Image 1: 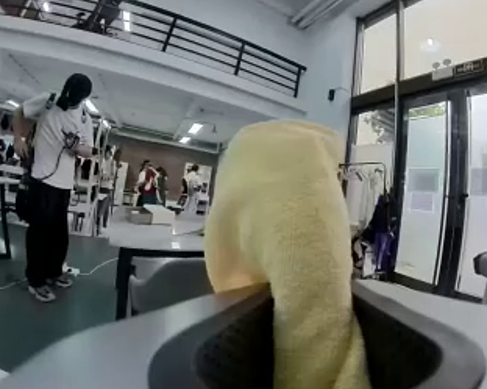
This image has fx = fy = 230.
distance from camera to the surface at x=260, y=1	4.0 m.
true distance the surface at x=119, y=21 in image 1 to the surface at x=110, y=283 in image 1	3.8 m.
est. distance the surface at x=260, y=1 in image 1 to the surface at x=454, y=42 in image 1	3.9 m.
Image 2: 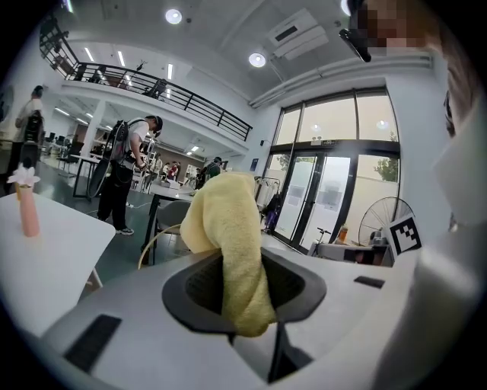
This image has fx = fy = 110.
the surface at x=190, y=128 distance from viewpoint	3.2 m.
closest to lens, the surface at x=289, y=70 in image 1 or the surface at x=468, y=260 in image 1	The surface at x=468, y=260 in image 1.
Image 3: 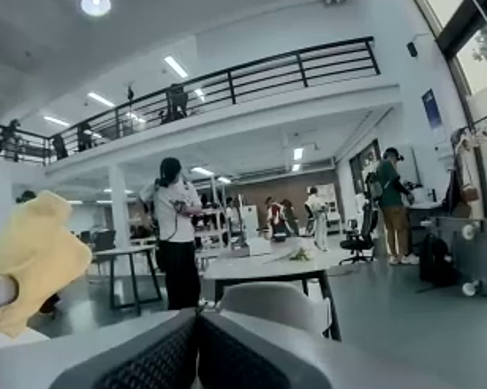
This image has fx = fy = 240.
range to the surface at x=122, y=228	4.1 m.
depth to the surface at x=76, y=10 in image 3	3.4 m.
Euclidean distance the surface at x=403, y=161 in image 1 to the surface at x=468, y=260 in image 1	1.5 m.
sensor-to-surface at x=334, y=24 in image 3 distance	3.9 m.
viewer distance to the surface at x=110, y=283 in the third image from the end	2.1 m.
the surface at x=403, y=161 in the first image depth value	2.5 m.
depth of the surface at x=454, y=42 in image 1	1.8 m.
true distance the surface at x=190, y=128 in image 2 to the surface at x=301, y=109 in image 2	3.8 m.
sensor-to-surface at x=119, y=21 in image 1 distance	3.2 m.
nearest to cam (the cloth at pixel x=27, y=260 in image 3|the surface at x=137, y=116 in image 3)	The cloth at pixel x=27, y=260 in image 3.
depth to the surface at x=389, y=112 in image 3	4.0 m.
